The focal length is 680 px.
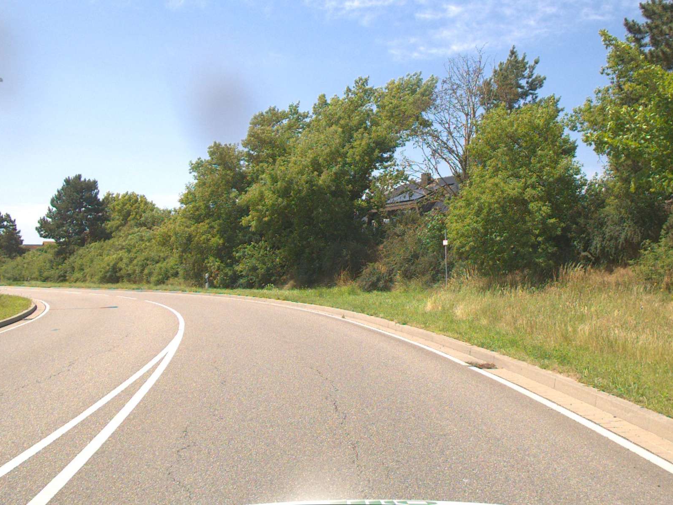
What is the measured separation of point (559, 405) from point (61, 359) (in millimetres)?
7924

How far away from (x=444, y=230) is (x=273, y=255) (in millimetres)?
15916

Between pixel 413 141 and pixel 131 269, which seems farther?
pixel 131 269

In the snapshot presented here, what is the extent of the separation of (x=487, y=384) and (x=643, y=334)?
363 centimetres

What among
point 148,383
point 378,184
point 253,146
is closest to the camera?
point 148,383

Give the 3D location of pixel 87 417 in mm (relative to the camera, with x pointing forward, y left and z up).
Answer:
(6614, 2408, -1520)

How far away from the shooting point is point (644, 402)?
6.49 m

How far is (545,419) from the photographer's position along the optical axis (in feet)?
21.1

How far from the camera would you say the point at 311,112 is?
148 ft

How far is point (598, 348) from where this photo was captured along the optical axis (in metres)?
11.0

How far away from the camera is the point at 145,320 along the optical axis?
18.5 meters

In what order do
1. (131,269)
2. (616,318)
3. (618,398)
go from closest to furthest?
(618,398), (616,318), (131,269)

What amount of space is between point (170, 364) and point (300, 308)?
509 inches

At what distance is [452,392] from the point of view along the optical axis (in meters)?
7.72

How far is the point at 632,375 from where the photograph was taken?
765 cm

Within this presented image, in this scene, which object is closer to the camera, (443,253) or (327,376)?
(327,376)

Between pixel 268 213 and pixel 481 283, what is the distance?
14577 millimetres

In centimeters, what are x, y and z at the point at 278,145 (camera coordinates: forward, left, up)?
(4115, 351, 616)

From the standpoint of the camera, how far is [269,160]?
4025 centimetres

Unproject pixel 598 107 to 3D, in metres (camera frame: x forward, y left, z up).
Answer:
(22.89, -8.90, 4.70)

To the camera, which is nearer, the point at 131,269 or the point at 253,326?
the point at 253,326

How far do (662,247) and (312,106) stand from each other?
2858cm

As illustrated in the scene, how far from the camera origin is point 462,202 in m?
28.3
